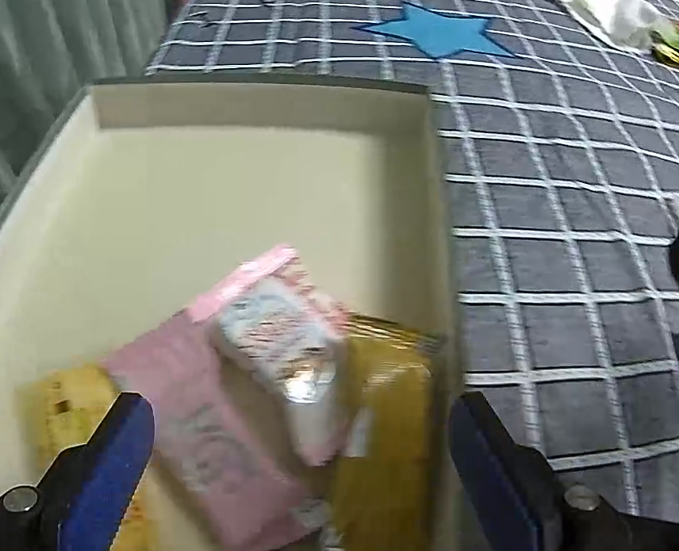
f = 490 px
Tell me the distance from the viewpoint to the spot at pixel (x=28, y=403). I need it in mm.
155
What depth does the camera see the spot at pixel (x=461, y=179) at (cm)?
25.7
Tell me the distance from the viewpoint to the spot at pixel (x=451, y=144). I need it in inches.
10.8
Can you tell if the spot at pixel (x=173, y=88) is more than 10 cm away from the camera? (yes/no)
yes
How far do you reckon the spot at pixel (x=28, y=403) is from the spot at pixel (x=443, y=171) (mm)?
198
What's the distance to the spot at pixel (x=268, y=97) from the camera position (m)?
0.261
